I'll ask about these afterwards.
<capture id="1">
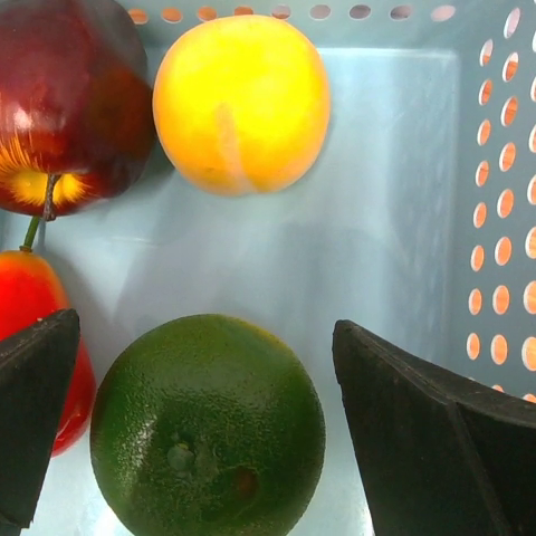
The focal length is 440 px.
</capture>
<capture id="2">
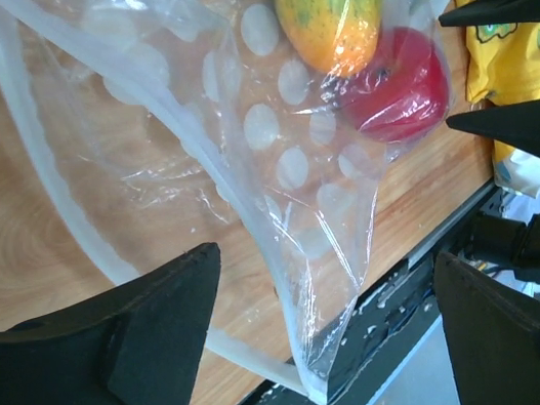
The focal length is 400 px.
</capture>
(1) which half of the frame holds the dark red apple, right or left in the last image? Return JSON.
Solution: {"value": "right"}
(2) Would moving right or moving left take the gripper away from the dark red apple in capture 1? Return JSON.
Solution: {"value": "right"}
